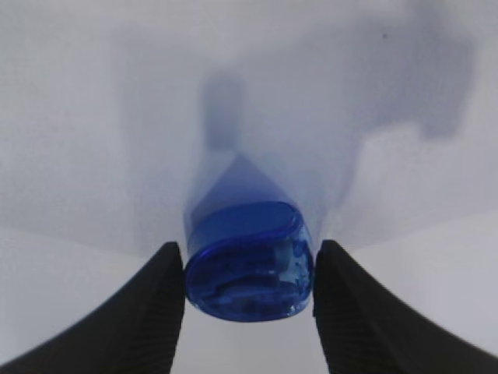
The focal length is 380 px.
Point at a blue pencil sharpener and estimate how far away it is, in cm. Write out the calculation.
Pixel: (250, 269)
Opposite edges: (188, 261), (313, 261)
Size in pixels = 313 - 188 = 125 px
True size ≈ 3.7 cm
Distance = focal length · true size / size in pixels = 380 · 3.7 / 125 = 11.2 cm
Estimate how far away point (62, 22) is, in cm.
9.5
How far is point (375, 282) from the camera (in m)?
0.092
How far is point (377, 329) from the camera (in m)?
0.072
